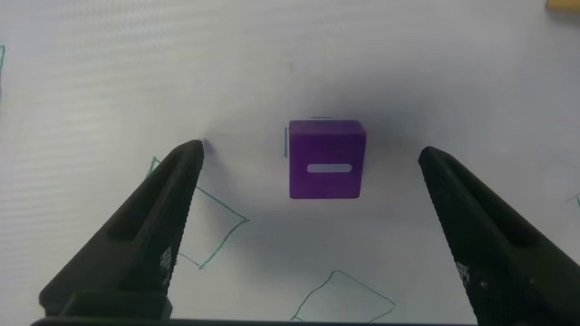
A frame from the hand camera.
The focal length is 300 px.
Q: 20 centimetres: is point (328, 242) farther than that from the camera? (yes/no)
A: no
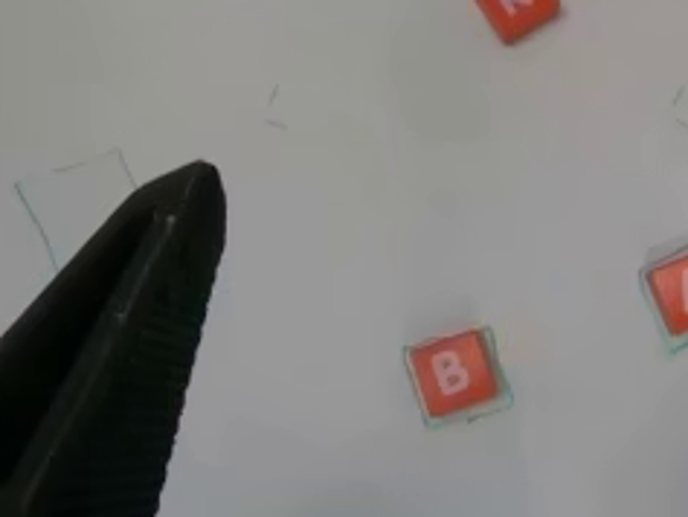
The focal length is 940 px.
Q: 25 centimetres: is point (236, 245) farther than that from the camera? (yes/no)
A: yes
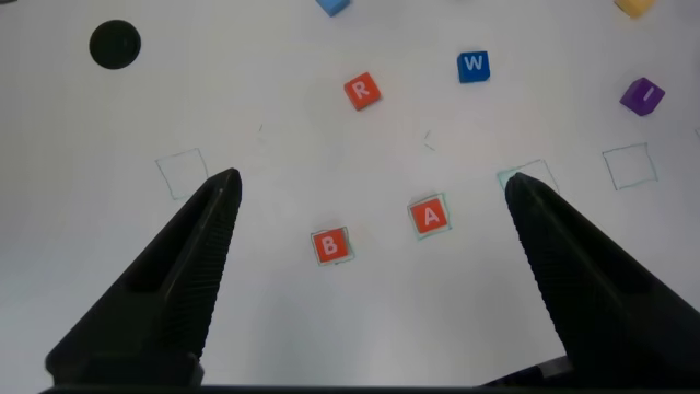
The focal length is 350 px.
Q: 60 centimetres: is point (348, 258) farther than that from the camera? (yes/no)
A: no
